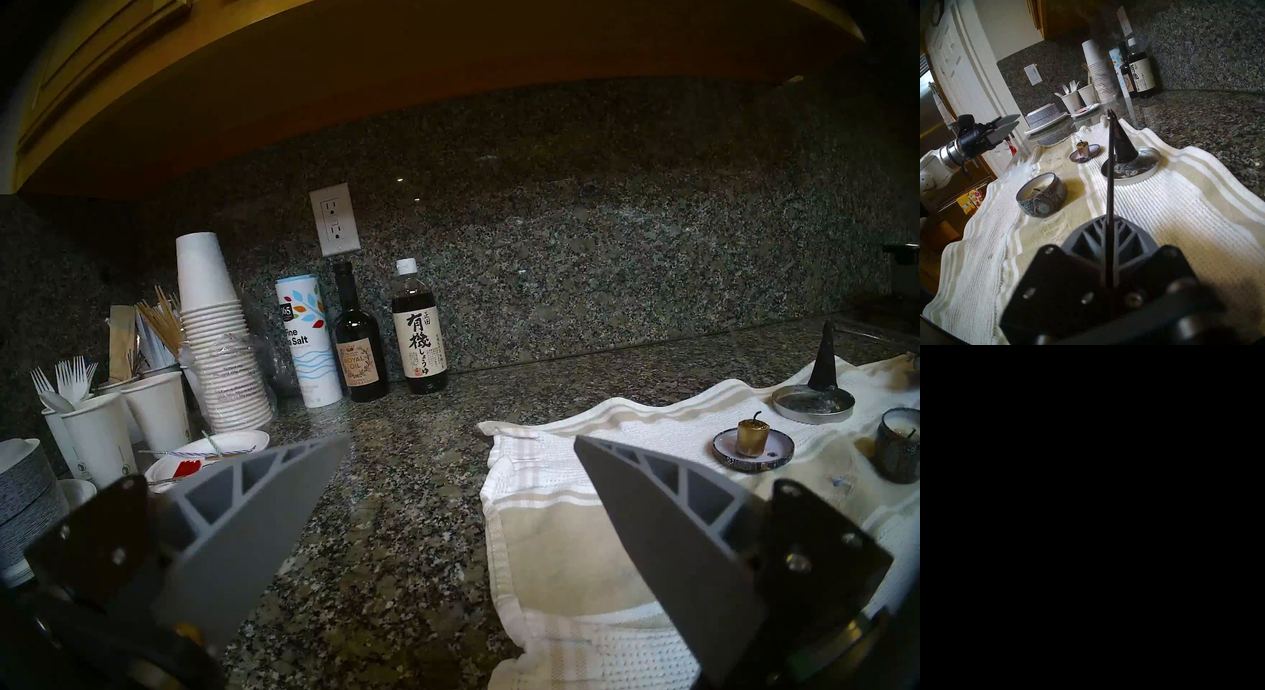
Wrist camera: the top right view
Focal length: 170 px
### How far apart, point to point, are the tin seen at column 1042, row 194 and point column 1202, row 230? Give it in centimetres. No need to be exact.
17 centimetres

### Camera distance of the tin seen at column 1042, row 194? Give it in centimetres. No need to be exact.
20 centimetres

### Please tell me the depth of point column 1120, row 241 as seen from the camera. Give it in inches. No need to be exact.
4 inches

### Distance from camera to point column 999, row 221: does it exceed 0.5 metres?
no

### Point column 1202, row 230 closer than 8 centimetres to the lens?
no

